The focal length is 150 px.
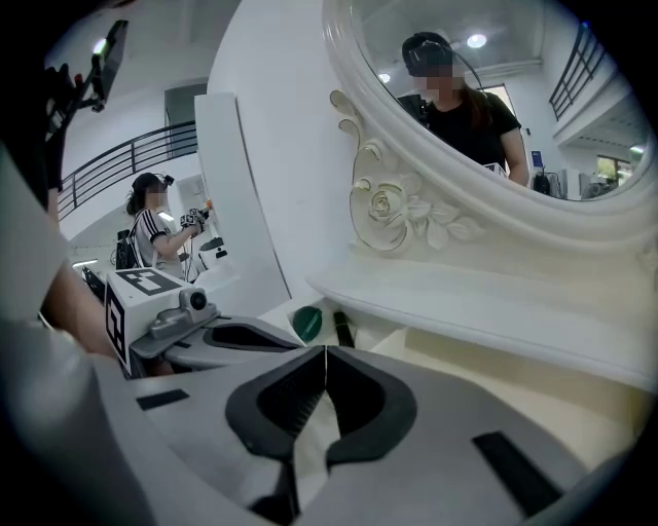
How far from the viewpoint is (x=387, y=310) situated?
153 millimetres

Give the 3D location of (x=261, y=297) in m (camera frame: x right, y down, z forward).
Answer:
(-0.412, 0.179, 0.897)

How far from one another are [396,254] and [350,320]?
13.8 centimetres

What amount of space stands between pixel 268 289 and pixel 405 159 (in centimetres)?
91.8

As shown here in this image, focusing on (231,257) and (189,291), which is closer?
(189,291)

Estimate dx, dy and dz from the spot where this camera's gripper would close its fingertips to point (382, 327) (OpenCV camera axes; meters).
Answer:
(0.080, 0.028, 0.093)

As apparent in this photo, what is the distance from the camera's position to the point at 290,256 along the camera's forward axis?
0.733 metres

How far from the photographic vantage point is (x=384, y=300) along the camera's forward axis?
0.166 meters

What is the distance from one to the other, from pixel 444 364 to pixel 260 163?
897mm

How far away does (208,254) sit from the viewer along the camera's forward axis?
174.5 centimetres

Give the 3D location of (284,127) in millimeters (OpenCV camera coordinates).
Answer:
(-143, -445, 385)

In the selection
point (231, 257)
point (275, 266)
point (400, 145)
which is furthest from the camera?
point (275, 266)

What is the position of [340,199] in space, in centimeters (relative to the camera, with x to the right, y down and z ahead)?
(2.7, -16.2, 35.1)

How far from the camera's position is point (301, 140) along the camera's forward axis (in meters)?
0.358

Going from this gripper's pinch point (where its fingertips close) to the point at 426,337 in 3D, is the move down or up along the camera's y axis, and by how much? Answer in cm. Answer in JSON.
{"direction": "down", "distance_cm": 5.0}

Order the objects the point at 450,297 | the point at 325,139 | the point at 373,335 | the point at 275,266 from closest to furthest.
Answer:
1. the point at 450,297
2. the point at 373,335
3. the point at 325,139
4. the point at 275,266

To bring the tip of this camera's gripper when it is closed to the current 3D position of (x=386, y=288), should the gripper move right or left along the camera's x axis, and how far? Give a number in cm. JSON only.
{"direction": "right", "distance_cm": 7.8}

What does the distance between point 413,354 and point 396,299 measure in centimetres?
9.6

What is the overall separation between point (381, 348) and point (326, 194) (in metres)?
0.368

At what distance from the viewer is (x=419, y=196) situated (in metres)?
0.189

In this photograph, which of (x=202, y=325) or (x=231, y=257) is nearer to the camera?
(x=202, y=325)

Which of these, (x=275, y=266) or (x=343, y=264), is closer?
(x=343, y=264)

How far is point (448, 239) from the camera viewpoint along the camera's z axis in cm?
18.0

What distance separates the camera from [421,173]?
0.548 feet

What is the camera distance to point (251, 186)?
74.5 cm

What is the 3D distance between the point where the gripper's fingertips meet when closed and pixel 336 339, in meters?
0.147

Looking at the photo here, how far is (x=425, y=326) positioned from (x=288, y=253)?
69.6cm
